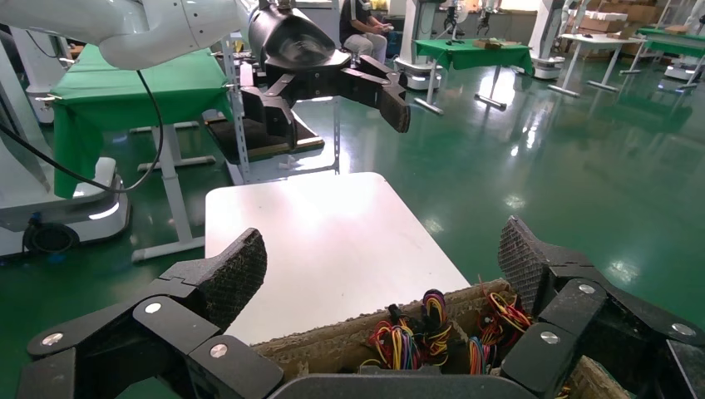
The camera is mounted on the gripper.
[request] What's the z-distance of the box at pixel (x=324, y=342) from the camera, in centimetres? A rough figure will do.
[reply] 39
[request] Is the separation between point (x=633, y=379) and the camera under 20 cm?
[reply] Yes
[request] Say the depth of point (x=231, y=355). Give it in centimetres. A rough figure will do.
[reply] 7
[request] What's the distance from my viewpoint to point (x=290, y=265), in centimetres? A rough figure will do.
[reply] 83
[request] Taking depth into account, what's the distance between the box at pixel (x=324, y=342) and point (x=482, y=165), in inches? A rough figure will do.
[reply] 101
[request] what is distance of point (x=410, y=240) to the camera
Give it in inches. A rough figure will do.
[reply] 37
